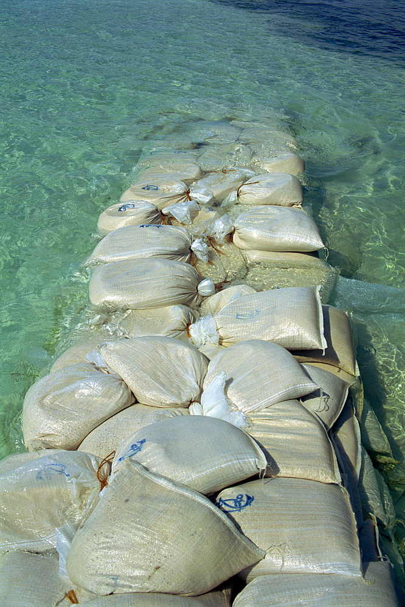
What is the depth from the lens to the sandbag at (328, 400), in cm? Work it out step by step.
Opposite edges: (326, 371), (326, 429)
True size across the view ~ 28.4 cm
Size in the image = 429 - 371 = 58 px
Focal length ~ 420 px
Depth = focal length * true size / size in the image = 420 * 28.4 / 58 = 205.7 cm
